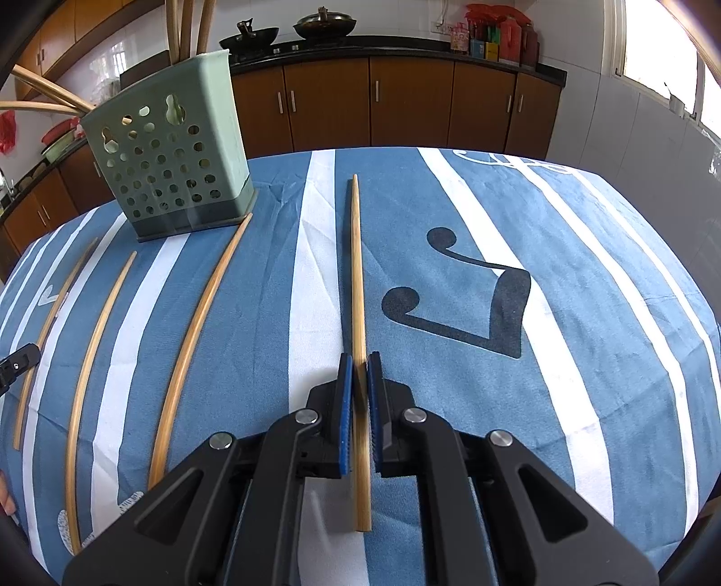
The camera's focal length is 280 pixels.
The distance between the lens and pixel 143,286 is 171 mm.
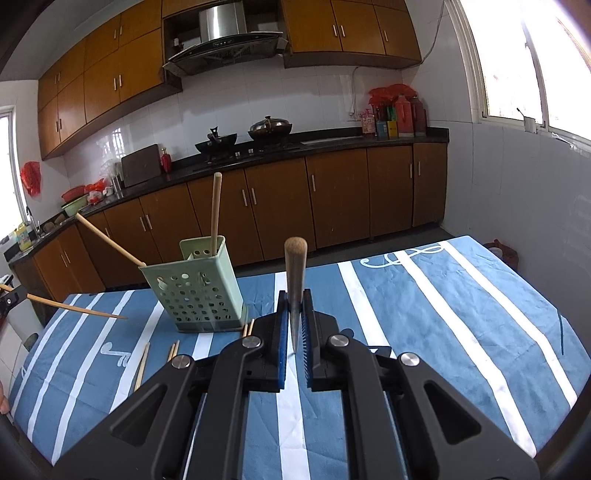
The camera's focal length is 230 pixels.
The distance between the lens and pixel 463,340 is 240 mm.
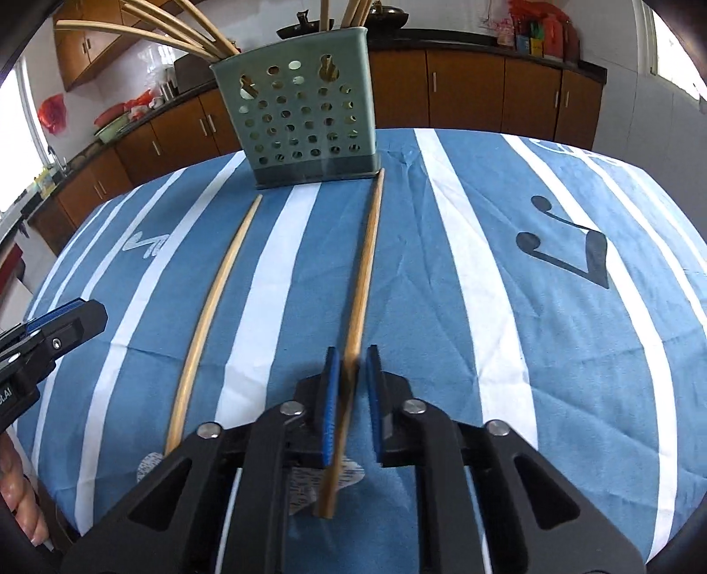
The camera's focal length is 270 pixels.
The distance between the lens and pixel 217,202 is 265 mm.
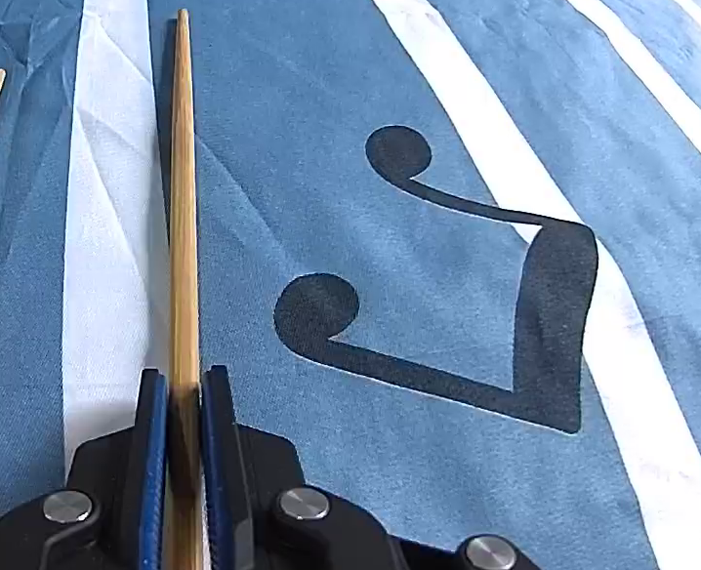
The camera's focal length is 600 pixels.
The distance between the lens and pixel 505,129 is 214 mm.
